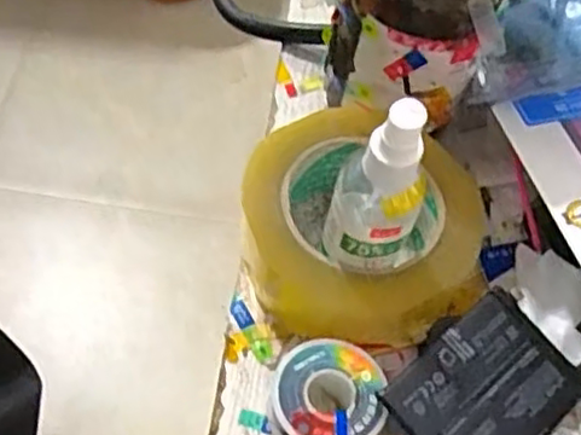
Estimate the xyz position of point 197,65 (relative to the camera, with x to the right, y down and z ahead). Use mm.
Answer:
(-168, -272, 1403)

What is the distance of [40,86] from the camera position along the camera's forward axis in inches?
55.04

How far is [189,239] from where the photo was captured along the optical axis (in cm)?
126.9

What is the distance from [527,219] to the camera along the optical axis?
17.31 inches

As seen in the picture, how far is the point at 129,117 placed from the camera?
4.414ft

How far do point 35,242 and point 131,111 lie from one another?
0.920 feet

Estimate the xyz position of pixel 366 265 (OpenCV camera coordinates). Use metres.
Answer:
(0.036, 0.023, 0.374)

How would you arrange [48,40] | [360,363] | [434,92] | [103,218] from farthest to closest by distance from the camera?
[48,40] > [103,218] > [434,92] > [360,363]

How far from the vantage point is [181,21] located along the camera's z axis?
57.21 inches

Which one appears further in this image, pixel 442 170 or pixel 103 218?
pixel 103 218

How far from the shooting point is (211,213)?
1279 millimetres

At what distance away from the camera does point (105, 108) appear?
135.8 centimetres

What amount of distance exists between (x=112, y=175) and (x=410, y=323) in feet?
3.260

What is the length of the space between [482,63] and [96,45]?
111.4 centimetres

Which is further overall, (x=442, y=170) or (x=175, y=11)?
(x=175, y=11)

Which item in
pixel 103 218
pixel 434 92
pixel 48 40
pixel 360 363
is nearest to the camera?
pixel 360 363

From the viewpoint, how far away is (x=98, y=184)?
4.296 ft

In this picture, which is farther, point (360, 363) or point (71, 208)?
point (71, 208)

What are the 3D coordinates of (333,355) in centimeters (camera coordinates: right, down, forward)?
(2.1, 6.6, 36.8)

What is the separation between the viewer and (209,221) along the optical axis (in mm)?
1276

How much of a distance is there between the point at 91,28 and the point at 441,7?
3.844ft

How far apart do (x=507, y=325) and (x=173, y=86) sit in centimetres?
107.9

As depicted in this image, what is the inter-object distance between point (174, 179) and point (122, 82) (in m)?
0.223
